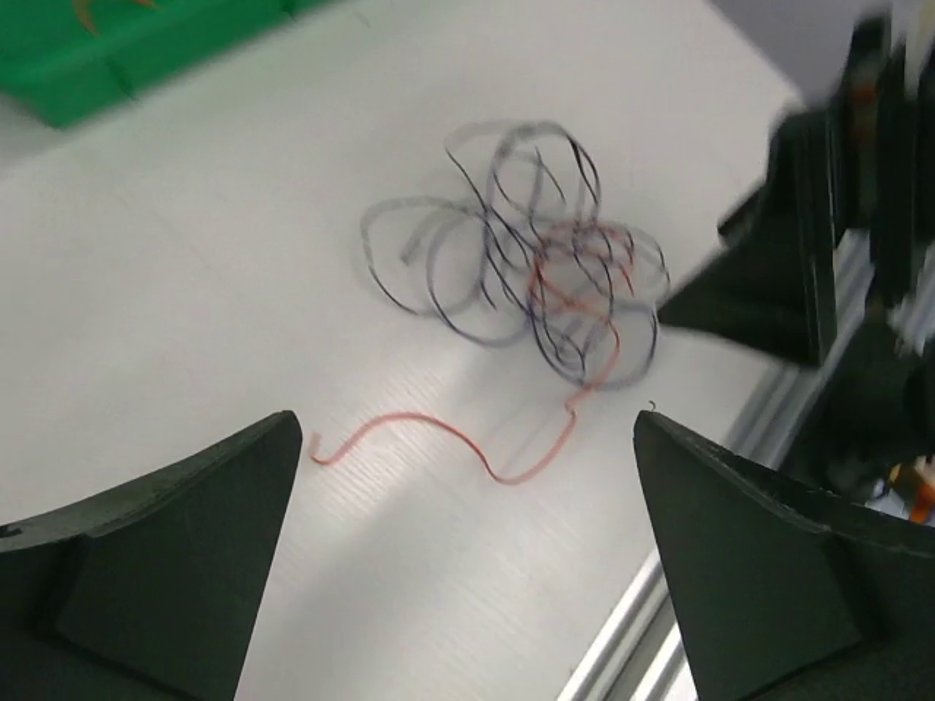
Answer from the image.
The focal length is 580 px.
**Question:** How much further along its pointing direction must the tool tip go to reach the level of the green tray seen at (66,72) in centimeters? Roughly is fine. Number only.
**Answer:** 23

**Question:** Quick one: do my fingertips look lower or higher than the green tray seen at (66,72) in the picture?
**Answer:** lower

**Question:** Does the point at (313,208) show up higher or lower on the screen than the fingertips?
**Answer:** higher

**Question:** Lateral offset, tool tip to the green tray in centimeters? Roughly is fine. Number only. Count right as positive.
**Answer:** -22

